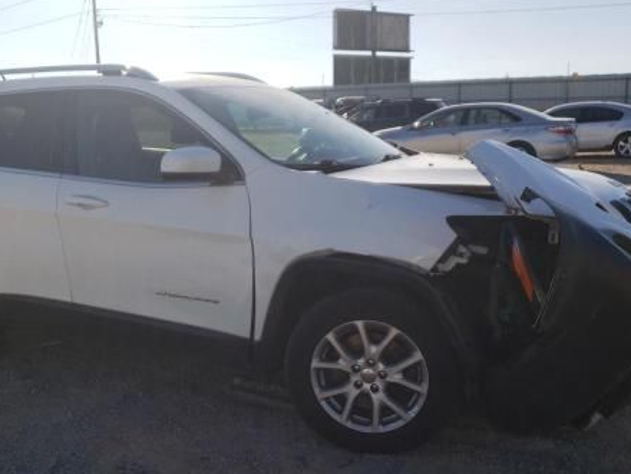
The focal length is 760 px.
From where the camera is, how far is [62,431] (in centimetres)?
402

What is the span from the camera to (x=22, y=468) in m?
3.62

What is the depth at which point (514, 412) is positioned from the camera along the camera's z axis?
341cm

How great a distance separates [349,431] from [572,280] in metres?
1.27

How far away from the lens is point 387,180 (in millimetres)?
3751

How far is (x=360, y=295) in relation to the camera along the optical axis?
3598 mm

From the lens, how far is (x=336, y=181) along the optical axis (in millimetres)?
3717

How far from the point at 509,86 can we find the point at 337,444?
1766 inches

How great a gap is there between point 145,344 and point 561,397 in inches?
91.7

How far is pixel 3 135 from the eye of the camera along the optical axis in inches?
187

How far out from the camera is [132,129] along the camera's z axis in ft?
14.4

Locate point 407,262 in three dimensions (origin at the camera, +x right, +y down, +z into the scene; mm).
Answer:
(419, 116, 3499)

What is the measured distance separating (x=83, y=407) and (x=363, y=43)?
7395 cm

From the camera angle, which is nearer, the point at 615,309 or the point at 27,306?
the point at 615,309

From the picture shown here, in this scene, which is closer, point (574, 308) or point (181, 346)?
point (574, 308)

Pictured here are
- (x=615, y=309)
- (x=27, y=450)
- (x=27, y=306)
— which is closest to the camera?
(x=615, y=309)

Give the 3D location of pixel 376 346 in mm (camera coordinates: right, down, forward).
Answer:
(288, 521, 3611)

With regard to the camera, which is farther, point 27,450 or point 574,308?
point 27,450

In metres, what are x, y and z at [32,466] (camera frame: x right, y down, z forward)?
(-1.41, 1.13, 3.65)

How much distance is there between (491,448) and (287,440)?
103 centimetres

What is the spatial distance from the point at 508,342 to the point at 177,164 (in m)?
1.79

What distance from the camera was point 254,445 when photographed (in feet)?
12.6

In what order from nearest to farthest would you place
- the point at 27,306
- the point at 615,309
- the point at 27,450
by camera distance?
the point at 615,309 < the point at 27,450 < the point at 27,306
